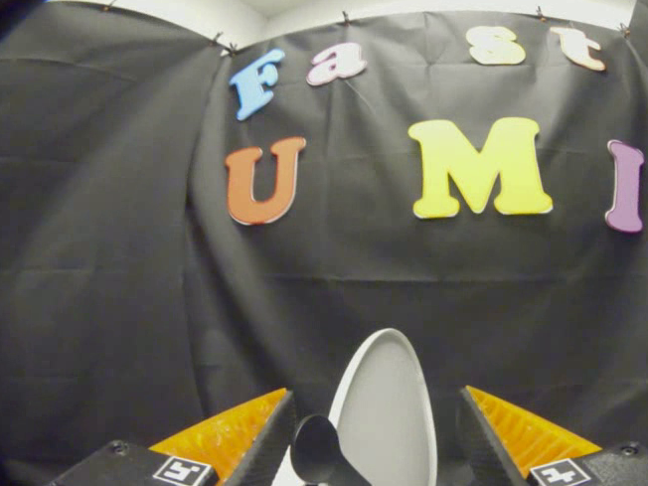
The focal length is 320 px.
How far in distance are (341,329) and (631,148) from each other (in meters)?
1.160

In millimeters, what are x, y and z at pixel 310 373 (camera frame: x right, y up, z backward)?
(-61, -503, -1011)

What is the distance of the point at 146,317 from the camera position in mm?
995

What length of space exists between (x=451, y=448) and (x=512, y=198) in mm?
947

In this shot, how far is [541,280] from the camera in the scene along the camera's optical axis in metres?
0.727

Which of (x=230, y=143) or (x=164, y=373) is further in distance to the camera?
(x=230, y=143)

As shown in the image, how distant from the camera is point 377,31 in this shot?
971 mm

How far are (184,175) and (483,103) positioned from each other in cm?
111.6

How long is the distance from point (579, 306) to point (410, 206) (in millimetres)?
606

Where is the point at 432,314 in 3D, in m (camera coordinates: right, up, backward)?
(0.306, -0.233, -0.852)

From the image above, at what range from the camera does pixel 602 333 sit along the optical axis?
2.063ft

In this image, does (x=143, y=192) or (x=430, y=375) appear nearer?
(x=430, y=375)

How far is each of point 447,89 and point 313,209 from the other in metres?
0.620

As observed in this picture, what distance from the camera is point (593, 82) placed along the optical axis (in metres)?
0.624

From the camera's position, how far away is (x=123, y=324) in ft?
2.960

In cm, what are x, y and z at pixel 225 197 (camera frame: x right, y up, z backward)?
(-38.0, 20.1, -116.8)

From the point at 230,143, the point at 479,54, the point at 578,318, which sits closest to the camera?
the point at 578,318

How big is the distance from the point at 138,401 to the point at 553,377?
4.573 ft

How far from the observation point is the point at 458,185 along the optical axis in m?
0.833

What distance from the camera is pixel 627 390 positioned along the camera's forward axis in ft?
1.752

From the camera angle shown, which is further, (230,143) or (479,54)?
(230,143)

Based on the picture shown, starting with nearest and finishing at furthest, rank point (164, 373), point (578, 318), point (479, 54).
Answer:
1. point (578, 318)
2. point (479, 54)
3. point (164, 373)

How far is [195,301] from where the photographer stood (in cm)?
115.2
